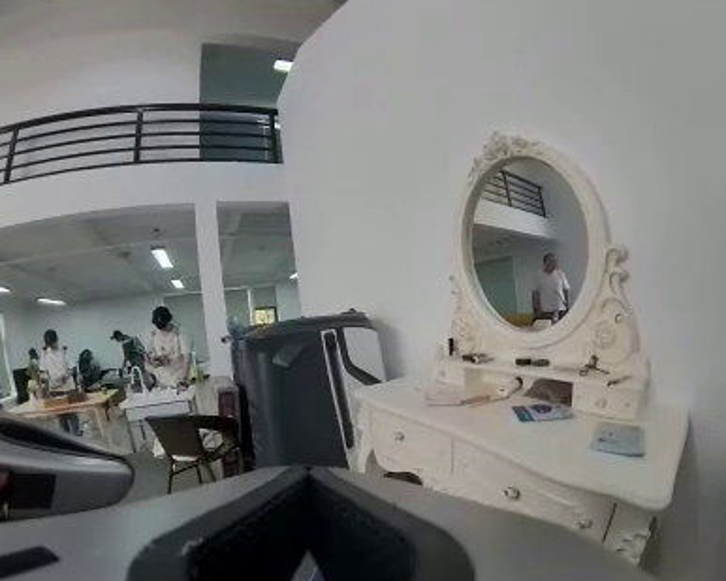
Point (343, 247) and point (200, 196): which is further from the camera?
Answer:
point (200, 196)
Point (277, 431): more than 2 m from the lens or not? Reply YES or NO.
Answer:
NO
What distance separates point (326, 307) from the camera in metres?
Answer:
2.28
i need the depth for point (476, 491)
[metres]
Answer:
0.58
